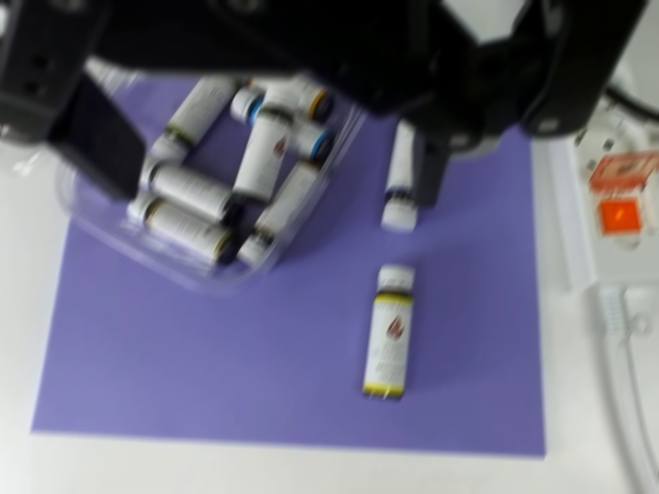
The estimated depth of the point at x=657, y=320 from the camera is twelve inches.
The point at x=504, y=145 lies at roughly thirteen inches from the camera.
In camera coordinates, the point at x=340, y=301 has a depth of thirteen inches.
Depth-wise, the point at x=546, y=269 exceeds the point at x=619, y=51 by nine inches.
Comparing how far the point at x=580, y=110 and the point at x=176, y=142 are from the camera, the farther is the point at x=176, y=142.
